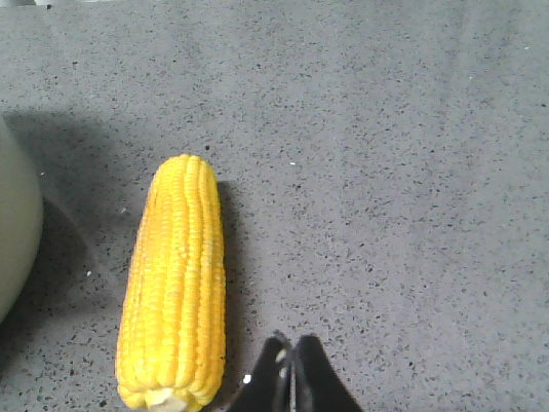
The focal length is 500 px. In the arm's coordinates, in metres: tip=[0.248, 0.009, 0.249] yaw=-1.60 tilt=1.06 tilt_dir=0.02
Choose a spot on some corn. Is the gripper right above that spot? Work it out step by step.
Corn: pixel (175, 283)
Where the gripper would land: below the image
Offset right in the image ≈ -0.065 m
Offset up in the image ≈ 0.093 m
Image right, in the arm's axes = (cos(yaw), sin(yaw)) = (cos(-1.60), sin(-1.60)) = (-0.029, -1.000)
Image up, in the arm's axes = (-sin(yaw), cos(yaw)) = (1.000, -0.029)
Move = offset right × image right + offset up × image up = -0.065 × (-0.029, -1.000) + 0.093 × (1.000, -0.029) = (0.095, 0.062) m
Target = tip + move = (0.248, 0.009) + (0.095, 0.062) = (0.343, 0.071) m
Length of the move = √(0.095² + 0.062²) = 0.113 m
Lined up (within 0.02 m)? 0.113 ≥ 0.02, so no
